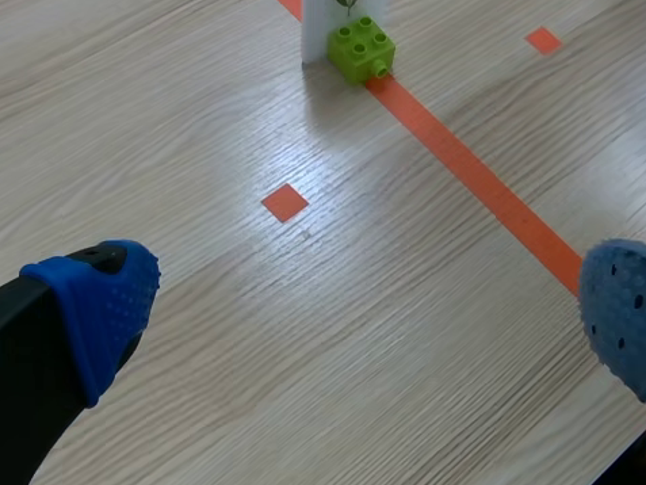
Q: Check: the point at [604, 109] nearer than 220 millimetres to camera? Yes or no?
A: No
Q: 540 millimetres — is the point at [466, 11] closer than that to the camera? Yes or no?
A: Yes
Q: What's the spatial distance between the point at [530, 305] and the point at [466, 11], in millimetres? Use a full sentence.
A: The vector from the point at [530, 305] to the point at [466, 11] has a length of 205 millimetres.
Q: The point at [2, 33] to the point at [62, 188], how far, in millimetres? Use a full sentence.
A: The distance of the point at [2, 33] from the point at [62, 188] is about 135 millimetres.
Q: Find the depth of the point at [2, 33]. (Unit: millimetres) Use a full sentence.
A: The camera sees the point at [2, 33] at a depth of 354 millimetres.
